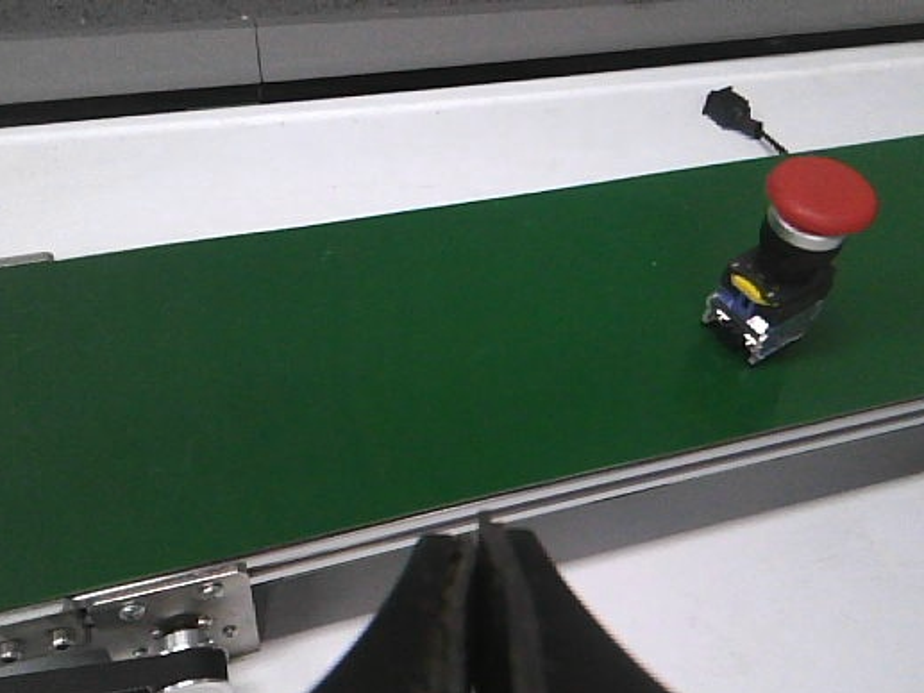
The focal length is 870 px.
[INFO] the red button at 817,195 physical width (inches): 1.4
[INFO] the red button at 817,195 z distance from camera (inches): 11.5
